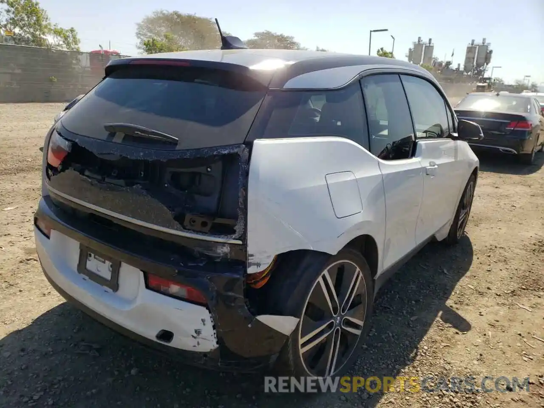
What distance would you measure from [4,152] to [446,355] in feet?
23.7

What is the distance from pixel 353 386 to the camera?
2.39m

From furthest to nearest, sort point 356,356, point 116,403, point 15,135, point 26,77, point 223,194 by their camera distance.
point 26,77 > point 15,135 > point 356,356 > point 116,403 > point 223,194

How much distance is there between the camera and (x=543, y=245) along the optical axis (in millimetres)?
4668

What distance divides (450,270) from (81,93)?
19701 millimetres

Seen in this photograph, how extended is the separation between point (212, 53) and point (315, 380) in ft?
6.37

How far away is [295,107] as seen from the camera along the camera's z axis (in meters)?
2.01

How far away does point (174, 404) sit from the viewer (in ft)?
7.02

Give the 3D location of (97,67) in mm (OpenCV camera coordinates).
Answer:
(-8568, -6726, 20422)

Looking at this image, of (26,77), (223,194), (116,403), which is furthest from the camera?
(26,77)

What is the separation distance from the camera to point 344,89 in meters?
2.34

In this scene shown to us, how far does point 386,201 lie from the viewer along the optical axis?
2473 mm

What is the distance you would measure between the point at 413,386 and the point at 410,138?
1.63 m

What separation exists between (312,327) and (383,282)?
88cm

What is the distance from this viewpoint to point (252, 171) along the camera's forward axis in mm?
1718

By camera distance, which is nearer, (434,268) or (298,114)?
(298,114)

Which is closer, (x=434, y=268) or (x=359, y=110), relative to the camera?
(x=359, y=110)

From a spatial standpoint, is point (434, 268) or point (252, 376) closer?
point (252, 376)

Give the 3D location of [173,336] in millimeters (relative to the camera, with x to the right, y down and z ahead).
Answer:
(-433, 580, 1818)

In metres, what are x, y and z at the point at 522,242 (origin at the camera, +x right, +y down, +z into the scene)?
(2.85, 0.44, 4.72)

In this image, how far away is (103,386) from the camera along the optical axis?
2.23m

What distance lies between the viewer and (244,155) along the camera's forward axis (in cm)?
174

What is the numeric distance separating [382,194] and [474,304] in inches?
64.0
